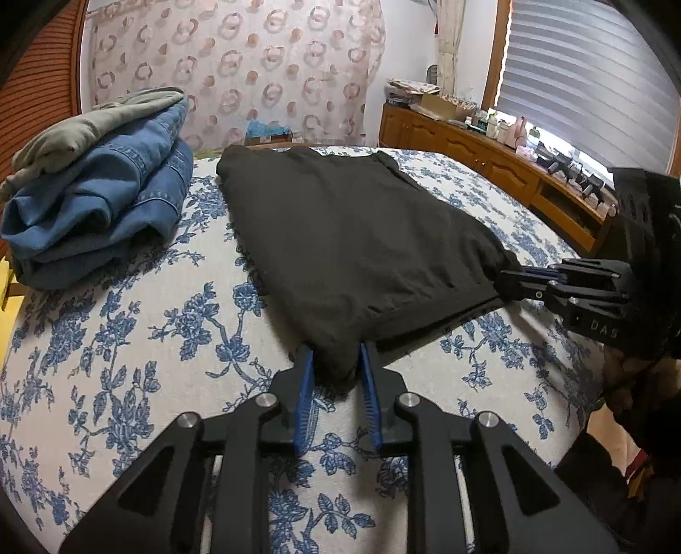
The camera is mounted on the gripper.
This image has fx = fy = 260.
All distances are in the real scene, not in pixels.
est. distance the spot at (542, 278) to the spot at (294, 216) = 194 millimeters
wooden dresser visible = yes
the flowered bedspread at pixel (128, 324) camera depth = 124 millimeters
distance camera to the spot at (162, 216) = 161 millimeters
